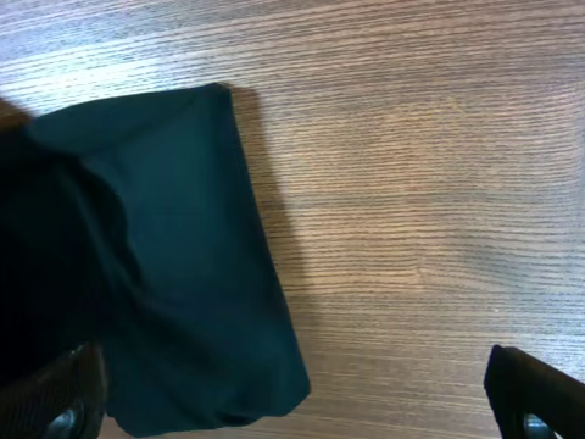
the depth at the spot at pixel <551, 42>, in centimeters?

I'd say 17.2 cm.

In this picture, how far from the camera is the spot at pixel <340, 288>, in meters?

Approximately 0.224 m.

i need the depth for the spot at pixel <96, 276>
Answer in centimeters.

25.5 cm from the camera.

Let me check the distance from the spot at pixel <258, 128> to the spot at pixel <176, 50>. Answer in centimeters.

They're about 6.1 cm apart.

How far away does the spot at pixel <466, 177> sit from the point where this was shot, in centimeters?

Depth: 19.4 cm.

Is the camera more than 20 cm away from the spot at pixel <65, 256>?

yes

